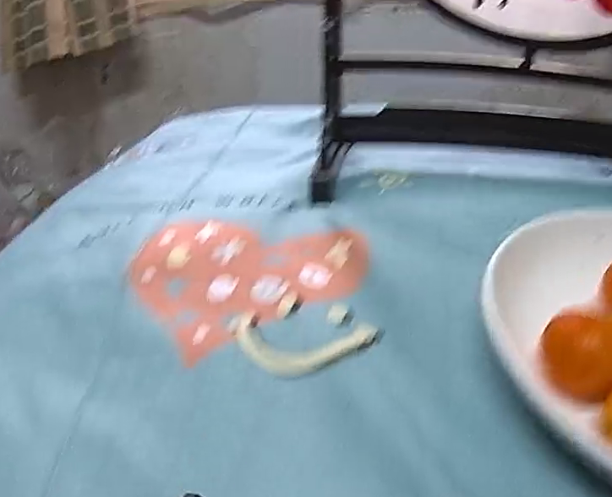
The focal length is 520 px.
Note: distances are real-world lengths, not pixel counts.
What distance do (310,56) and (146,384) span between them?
92.2 centimetres

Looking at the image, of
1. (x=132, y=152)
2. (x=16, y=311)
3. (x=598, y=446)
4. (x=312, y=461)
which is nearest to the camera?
(x=598, y=446)

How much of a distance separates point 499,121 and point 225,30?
30.86 inches

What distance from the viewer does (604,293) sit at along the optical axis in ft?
0.792

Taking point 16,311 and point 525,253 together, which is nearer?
point 525,253

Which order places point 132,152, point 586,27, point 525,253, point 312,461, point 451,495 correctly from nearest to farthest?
point 451,495 < point 312,461 < point 525,253 < point 586,27 < point 132,152

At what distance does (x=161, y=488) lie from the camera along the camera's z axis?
0.195m

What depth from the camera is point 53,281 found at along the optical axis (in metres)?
0.328

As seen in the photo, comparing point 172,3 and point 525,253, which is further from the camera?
point 172,3

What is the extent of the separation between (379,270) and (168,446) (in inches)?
6.52

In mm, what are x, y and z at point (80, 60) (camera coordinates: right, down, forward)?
(-558, -466, 1120)

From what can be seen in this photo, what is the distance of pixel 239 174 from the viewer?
486 mm

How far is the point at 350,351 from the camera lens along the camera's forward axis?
25.8cm

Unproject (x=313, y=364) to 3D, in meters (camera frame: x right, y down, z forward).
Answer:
(0.003, 0.056, 0.250)

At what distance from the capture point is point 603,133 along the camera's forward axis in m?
0.426

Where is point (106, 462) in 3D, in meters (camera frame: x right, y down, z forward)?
(-0.094, 0.089, 0.208)

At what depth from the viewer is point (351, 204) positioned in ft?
1.326

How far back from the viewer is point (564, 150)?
17.15 inches

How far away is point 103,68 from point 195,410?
1.114m

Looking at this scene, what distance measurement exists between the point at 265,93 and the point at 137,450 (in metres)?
0.973

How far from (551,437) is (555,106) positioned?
3.161ft

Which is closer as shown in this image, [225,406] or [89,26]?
[225,406]

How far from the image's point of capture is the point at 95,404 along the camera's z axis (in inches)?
9.38
